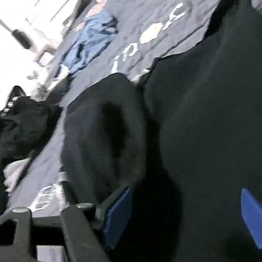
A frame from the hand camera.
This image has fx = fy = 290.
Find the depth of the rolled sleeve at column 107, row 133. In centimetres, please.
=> About 32.1 centimetres.
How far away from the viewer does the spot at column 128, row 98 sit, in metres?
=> 0.357 metres or so.
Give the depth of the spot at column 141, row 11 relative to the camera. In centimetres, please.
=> Depth: 75.1 centimetres.
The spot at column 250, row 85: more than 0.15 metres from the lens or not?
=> yes
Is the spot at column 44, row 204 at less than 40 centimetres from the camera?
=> no
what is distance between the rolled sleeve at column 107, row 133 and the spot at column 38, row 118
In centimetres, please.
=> Close to 44.6 centimetres.
